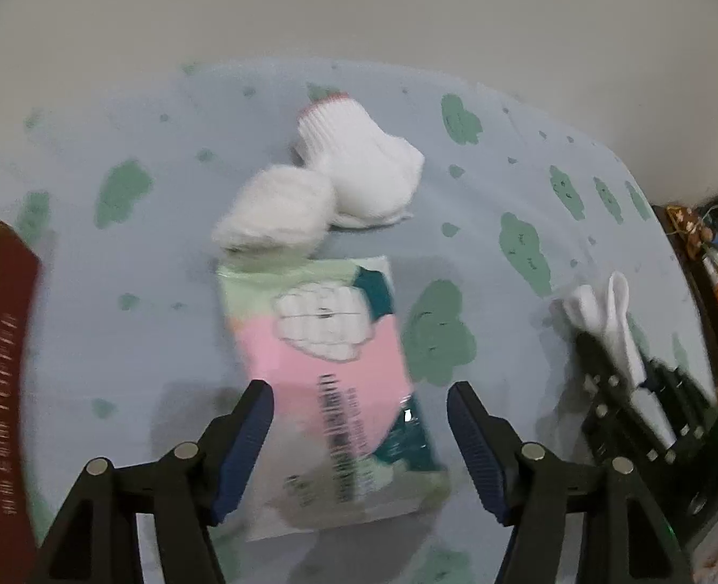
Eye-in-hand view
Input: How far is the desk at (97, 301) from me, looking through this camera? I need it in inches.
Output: 5.9
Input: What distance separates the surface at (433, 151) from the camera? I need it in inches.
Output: 9.7
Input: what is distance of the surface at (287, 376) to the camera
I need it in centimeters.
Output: 13.2
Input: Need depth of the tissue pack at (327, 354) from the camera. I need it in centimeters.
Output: 14.0
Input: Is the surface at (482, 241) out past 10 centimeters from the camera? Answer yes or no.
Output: Yes
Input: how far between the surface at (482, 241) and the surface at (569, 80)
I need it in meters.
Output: 0.299
